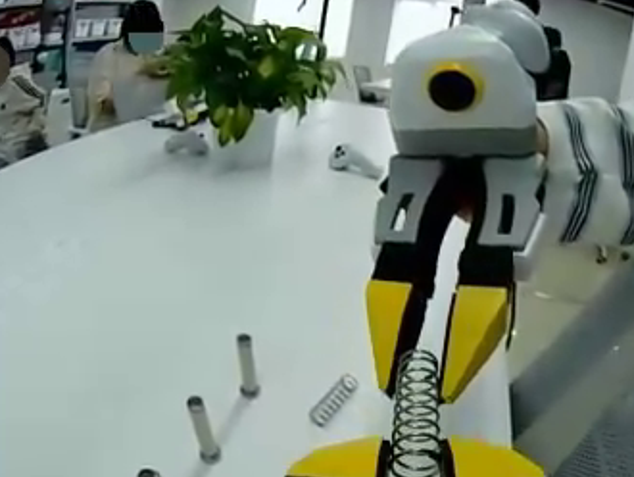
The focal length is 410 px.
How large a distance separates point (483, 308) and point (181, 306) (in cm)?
34.9

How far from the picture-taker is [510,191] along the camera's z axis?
178 millimetres

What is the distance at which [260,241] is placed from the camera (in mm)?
562

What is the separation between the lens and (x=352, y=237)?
0.587 m

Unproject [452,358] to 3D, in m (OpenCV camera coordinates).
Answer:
(0.049, 0.045, 0.140)

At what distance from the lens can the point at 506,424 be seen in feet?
0.930

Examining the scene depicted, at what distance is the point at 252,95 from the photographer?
2.484ft

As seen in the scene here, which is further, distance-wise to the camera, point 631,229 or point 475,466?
point 631,229

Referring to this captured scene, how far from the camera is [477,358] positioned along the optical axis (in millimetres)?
139

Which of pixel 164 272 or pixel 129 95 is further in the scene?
pixel 129 95

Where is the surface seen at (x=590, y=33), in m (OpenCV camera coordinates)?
(3.369, -2.800, 3.928)

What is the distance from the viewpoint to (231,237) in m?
0.569

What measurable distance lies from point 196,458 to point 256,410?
0.066m

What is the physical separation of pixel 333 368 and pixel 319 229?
0.289 meters

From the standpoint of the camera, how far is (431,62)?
0.171 meters

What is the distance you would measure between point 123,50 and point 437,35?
1813mm

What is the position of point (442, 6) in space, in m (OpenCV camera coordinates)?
(1.549, -3.262, 4.810)

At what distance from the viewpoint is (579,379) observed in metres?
0.267

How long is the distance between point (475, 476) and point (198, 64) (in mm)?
794

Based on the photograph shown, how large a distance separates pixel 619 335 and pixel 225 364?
332mm

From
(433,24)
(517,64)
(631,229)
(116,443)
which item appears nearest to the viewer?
(517,64)

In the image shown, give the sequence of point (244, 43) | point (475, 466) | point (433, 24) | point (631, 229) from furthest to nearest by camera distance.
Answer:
1. point (433, 24)
2. point (244, 43)
3. point (631, 229)
4. point (475, 466)
